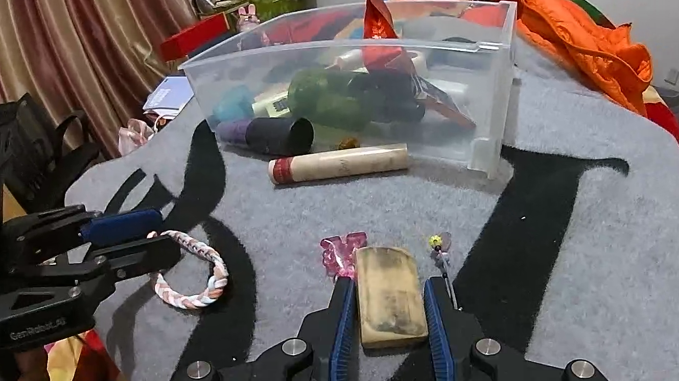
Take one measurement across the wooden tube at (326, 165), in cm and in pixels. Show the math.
True size: about 8.3 cm
Edge pixels: (268, 173), (407, 155)
Size in the image = sqrt((407 - 268)^2 + (173 - 155)^2) = 140 px
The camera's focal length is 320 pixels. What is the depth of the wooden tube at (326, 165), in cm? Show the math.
Distance from the camera = focal length * true size / size in the image = 320 * 8.3 / 140 = 19.0 cm
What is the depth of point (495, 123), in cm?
15.1
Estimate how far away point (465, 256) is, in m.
0.137
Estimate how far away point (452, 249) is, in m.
0.141
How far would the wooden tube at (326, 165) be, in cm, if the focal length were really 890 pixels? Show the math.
Distance from the camera = focal length * true size / size in the image = 890 * 8.3 / 140 = 52.8 cm
